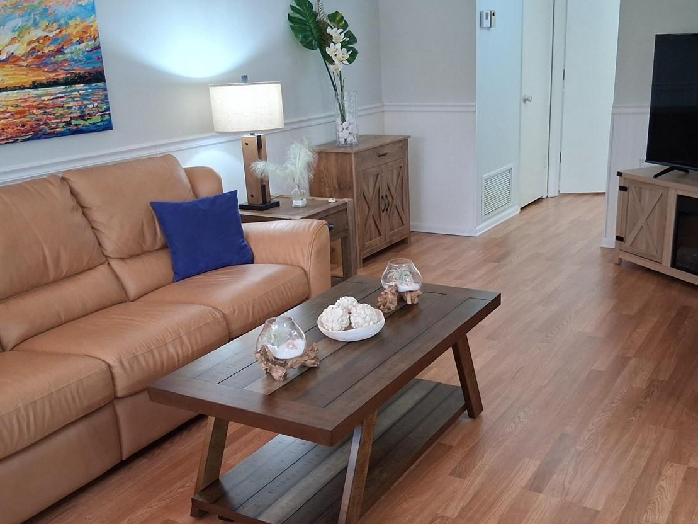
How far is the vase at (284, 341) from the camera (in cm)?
230.3
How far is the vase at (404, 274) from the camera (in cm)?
287.9
